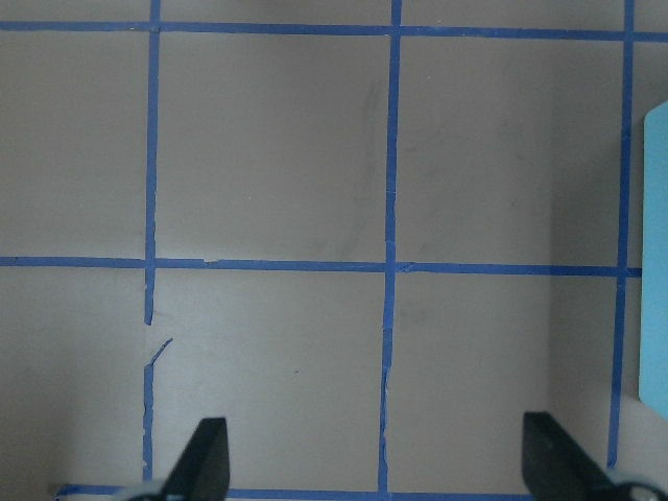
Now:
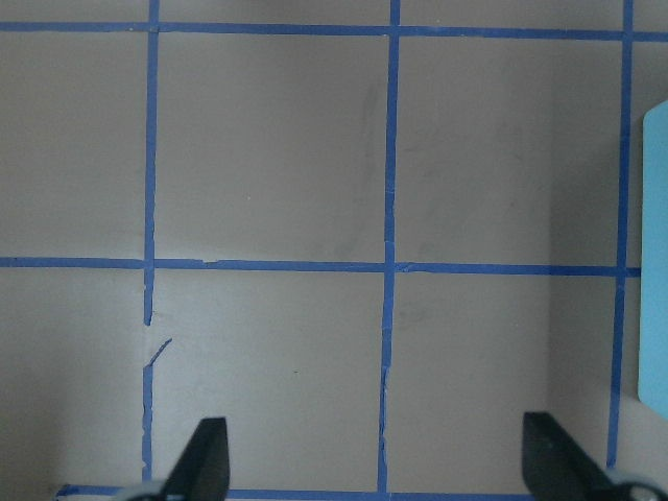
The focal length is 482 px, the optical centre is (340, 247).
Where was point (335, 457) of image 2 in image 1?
[336, 457]
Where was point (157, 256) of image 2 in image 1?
[157, 255]
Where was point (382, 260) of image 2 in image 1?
[383, 260]
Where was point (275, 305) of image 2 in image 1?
[275, 305]
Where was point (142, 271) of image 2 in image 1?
[143, 271]
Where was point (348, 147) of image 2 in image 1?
[349, 147]
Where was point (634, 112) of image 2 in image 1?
[635, 112]
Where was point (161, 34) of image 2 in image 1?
[162, 34]
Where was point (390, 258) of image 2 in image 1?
[391, 258]
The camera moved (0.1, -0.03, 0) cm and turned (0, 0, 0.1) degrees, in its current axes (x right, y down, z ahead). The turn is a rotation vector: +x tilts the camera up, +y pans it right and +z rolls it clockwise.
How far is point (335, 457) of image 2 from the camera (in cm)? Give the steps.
In image 1: (336, 457)
Lens distortion: small
With the camera's turn undone = (336, 457) rotated by (0, 0, -0.1) degrees = (336, 457)
Parallax in x = 336 − 335 = 1 px, too small to triangulate
Depth by eye ≈ 50.1 cm
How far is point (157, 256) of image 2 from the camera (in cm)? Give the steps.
In image 1: (157, 255)
Lens distortion: small
With the camera's turn undone = (157, 255) rotated by (0, 0, -0.1) degrees = (157, 255)
Parallax in y = 255 − 256 = -1 px, too small to triangulate
Depth by eye ≈ 49.4 cm
